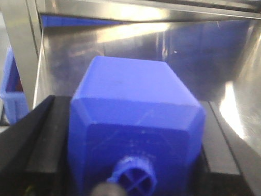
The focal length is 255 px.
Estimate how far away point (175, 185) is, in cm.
7.9
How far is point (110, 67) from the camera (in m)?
0.117
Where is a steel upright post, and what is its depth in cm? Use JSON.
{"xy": [14, 27], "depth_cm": 50.7}
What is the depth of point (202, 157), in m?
0.079
